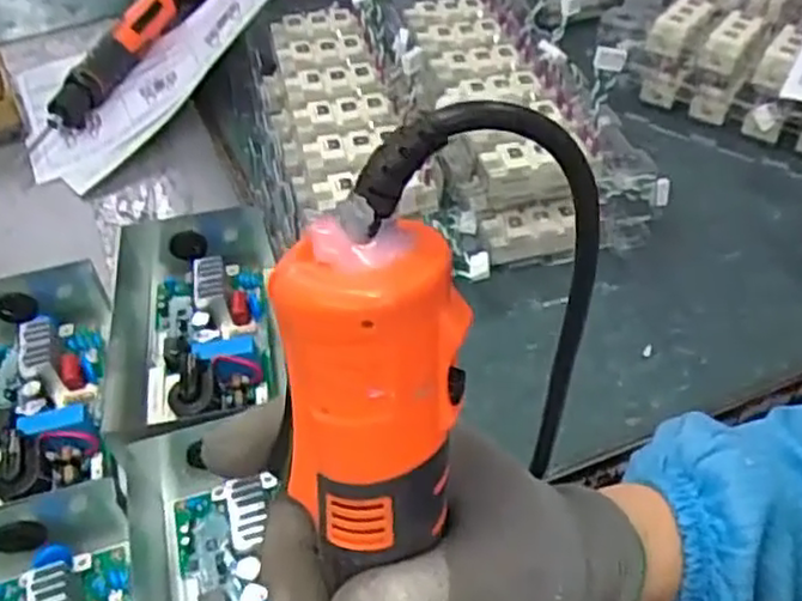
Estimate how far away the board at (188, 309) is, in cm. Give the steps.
Edge pixels: (191, 214), (191, 426)
Real size ~ 15.4 cm
Size in the image = 426 - 214 = 212 px
Focal length ~ 820 px
Distance = focal length * real size / size in the image = 820 * 15.4 / 212 = 59.6 cm
